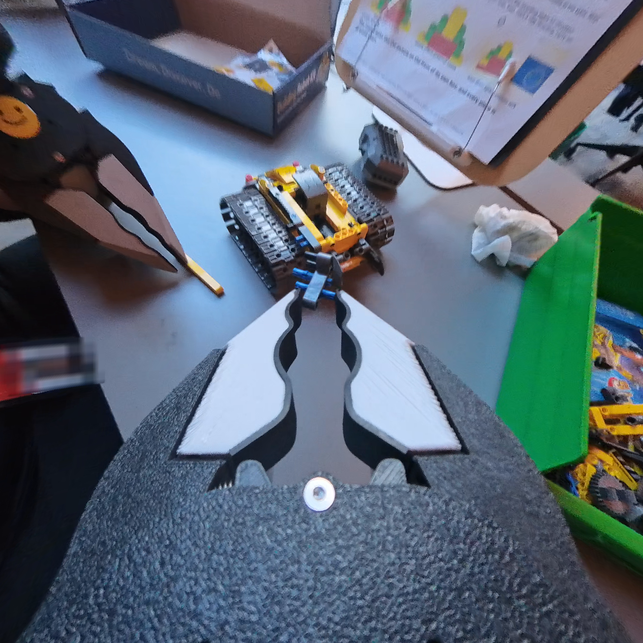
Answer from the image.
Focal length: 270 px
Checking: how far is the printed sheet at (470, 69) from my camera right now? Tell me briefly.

The printed sheet at (470, 69) sits 12.4 inches from the camera.

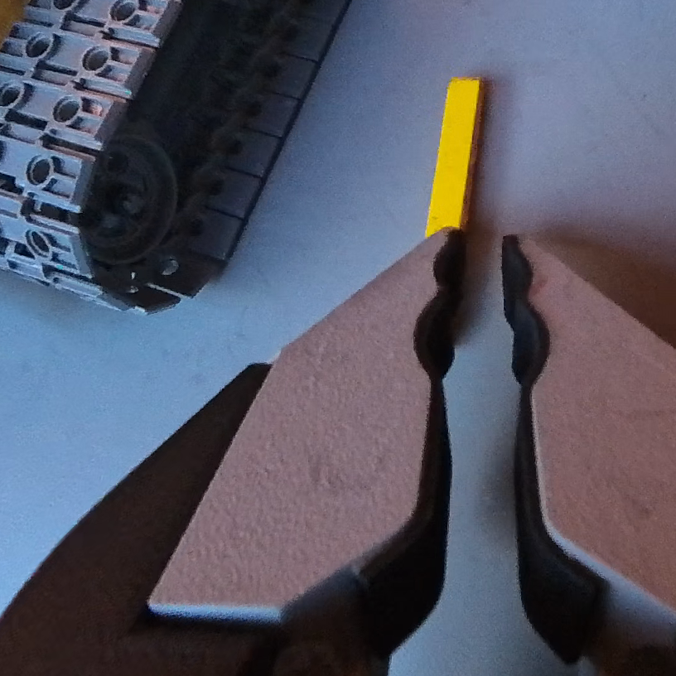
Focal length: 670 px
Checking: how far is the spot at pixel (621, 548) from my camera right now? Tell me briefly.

The spot at pixel (621, 548) sits 2.6 inches from the camera.

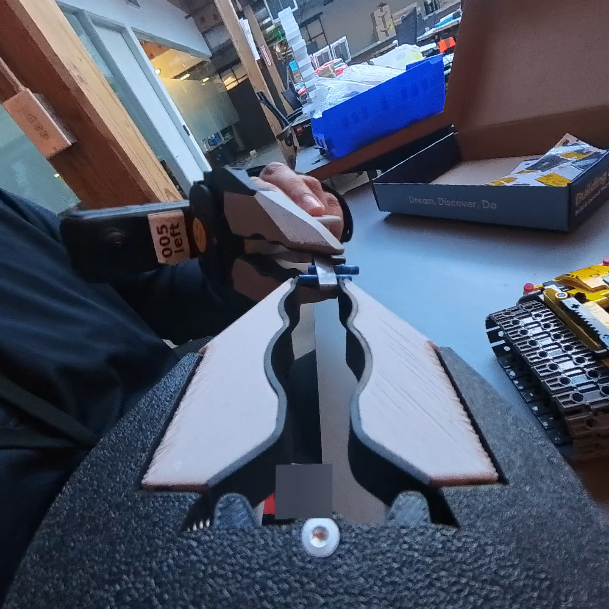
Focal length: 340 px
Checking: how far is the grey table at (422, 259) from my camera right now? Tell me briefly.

The grey table at (422, 259) sits 18.4 inches from the camera.

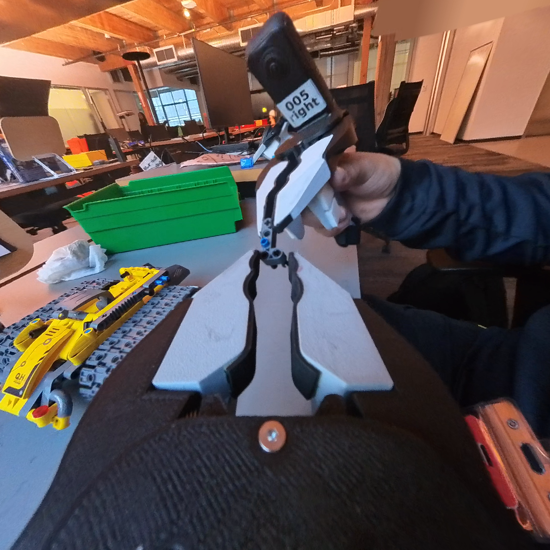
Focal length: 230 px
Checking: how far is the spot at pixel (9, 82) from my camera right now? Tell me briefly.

The spot at pixel (9, 82) sits 48.0 inches from the camera.

